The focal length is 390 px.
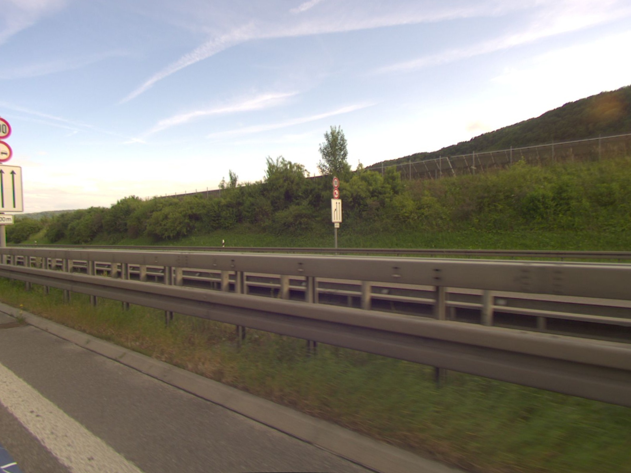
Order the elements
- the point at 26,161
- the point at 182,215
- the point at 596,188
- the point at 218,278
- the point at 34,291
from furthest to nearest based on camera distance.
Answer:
the point at 182,215, the point at 596,188, the point at 26,161, the point at 34,291, the point at 218,278

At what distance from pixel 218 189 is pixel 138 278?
41002 millimetres

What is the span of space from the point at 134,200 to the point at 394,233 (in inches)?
1828

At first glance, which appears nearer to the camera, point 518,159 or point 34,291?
point 34,291

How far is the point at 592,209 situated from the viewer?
2257 centimetres

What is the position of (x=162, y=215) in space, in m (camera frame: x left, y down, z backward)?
(17.74, -2.32, -44.37)

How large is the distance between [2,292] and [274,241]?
2593cm

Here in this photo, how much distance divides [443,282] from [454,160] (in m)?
32.9

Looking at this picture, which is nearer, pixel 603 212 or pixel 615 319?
pixel 615 319

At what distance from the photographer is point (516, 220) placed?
24322mm

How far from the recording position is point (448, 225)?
26540 mm

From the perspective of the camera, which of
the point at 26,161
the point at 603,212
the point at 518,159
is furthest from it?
the point at 518,159

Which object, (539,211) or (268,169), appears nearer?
(539,211)

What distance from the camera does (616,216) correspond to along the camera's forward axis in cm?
2166

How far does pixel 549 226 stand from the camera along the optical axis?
76.1ft

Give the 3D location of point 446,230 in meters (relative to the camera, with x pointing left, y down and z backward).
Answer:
(-8.54, -0.40, -26.53)

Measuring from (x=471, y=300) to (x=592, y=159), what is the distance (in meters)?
27.9

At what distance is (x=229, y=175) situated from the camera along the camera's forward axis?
46560mm

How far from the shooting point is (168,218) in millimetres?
41893

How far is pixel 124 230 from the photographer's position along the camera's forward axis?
173 ft

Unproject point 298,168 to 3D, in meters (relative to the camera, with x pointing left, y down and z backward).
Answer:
(1.86, -7.04, -41.59)

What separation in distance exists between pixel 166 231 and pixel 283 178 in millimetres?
14655

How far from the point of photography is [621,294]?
2409 mm
